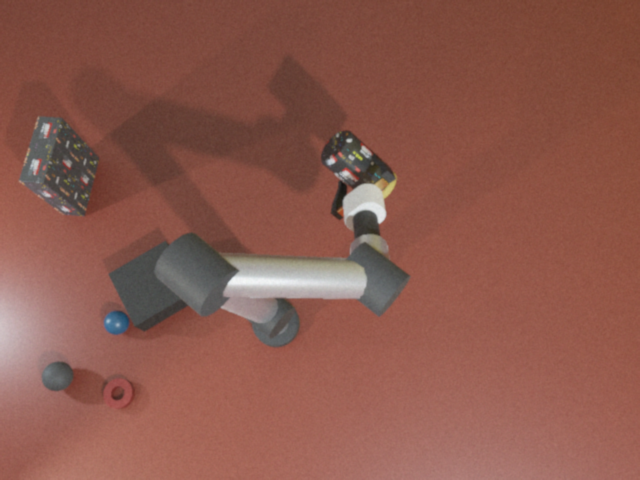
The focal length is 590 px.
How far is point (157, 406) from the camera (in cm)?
134.3
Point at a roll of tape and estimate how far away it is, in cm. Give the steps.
Location: (111, 390)
Edges: (103, 393), (134, 393)
Span in pixels = 134 - 103 = 31 px
Real span ≈ 7.1 cm
Depth = focal length × real span / span in pixels = 590 × 7.1 / 31 = 135.1 cm
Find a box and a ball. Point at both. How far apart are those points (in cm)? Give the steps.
Box: pixel (59, 166), depth ≈ 137.3 cm
Ball: pixel (116, 322), depth ≈ 135.7 cm
Gap across the image ≈ 38.3 cm
Depth gap = 137.3 - 135.7 = 1.6 cm
Straight-line distance = √(gap across the image² + depth gap²) = √(38.3² + 1.6²) = 38.3 cm
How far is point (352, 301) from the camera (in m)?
1.391
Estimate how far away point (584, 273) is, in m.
1.375
